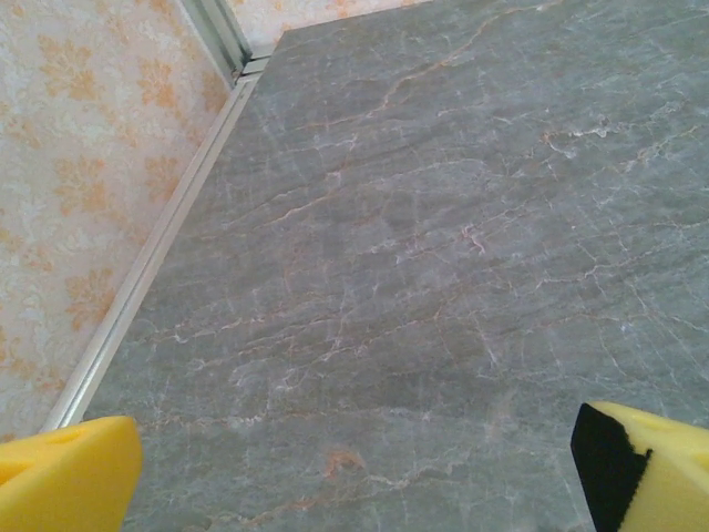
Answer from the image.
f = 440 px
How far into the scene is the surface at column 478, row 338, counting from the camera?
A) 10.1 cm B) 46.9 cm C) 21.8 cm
C
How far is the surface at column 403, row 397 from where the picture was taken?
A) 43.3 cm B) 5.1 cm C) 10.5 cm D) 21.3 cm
D
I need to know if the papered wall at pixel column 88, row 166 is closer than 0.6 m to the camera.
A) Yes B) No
A
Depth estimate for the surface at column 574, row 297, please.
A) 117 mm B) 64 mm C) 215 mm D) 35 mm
C
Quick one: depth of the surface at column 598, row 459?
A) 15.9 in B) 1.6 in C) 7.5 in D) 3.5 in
D
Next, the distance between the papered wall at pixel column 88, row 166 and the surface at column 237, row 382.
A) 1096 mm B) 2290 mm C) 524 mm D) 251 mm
D
